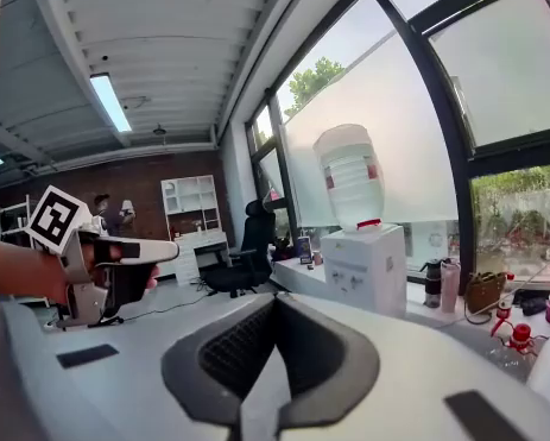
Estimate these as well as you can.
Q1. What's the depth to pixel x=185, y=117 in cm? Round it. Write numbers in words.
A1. two hundred sixty-five centimetres

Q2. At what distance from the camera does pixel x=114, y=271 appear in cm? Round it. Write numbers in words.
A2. nineteen centimetres

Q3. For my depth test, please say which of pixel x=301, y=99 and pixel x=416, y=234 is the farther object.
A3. pixel x=301, y=99

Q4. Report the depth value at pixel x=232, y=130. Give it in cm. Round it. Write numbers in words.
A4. two hundred seventy-six centimetres

